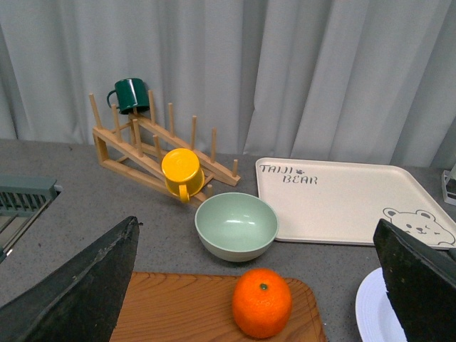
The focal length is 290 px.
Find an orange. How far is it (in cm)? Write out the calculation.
Pixel: (261, 296)
Edges: (232, 303), (291, 303)
Apparent span = 291 − 232 = 59 px
True span ≈ 6.9 cm
Depth = focal length × true span / apparent span = 290 × 6.9 / 59 = 33.9 cm
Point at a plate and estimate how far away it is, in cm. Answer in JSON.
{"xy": [379, 325], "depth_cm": 35.3}
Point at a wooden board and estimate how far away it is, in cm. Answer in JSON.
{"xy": [167, 306], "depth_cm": 37.6}
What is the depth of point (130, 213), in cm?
54.4
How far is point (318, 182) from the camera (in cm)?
67.1
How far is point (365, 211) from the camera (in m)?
0.591
